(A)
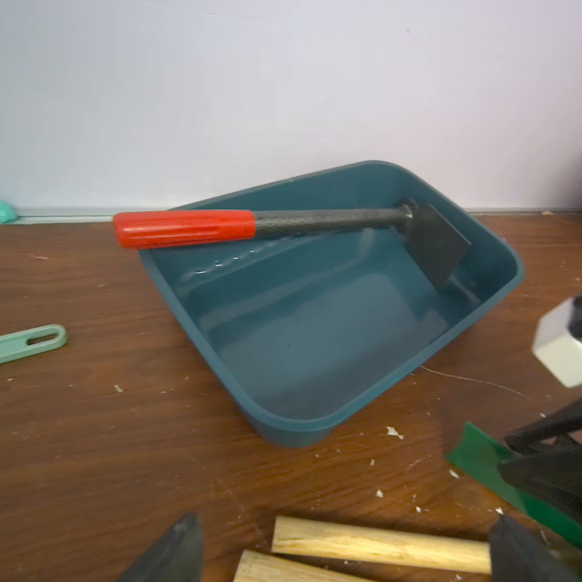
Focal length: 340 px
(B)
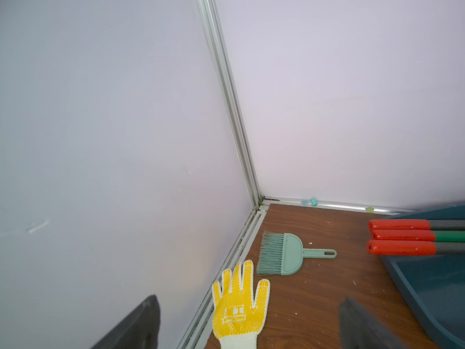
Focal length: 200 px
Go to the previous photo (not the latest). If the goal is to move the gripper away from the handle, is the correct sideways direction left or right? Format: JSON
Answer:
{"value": "right"}
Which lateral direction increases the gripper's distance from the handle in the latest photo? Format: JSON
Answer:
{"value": "left"}
